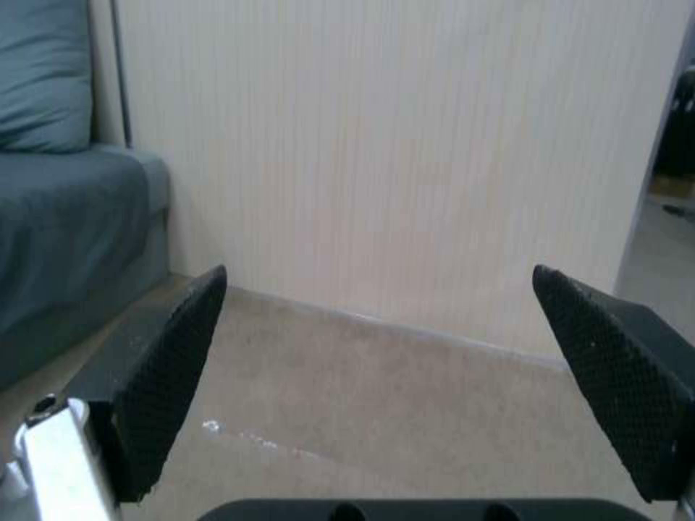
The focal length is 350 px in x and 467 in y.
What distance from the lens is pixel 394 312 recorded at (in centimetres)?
96.9

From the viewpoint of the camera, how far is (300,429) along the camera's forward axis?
2.261 feet

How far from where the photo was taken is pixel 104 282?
813 mm

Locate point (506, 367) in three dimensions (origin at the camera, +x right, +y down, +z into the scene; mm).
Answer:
(392, 198, 861)

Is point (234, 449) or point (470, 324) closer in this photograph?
point (234, 449)

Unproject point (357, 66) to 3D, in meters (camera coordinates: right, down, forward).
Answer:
(0.024, -0.332, 0.805)

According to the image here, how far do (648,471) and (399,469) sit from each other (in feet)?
1.988

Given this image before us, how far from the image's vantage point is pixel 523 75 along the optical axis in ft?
2.354

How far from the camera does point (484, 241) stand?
84.5 centimetres

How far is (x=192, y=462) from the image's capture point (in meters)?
0.607

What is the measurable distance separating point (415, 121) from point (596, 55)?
1.167 feet

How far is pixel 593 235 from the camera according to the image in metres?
0.770

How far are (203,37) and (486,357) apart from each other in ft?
3.063

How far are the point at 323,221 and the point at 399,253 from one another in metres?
0.213

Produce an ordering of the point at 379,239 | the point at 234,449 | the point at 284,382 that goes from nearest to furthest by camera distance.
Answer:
1. the point at 234,449
2. the point at 284,382
3. the point at 379,239

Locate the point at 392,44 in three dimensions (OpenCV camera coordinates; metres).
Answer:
(0.101, -0.355, 0.771)

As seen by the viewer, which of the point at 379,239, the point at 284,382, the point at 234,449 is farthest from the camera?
the point at 379,239

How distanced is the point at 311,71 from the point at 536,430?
76.4 centimetres

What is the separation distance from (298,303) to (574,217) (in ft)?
2.347

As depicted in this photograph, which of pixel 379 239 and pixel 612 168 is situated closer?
pixel 612 168

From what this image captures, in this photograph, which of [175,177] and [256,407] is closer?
[256,407]

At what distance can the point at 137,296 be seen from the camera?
0.989 metres

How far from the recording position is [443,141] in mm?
804
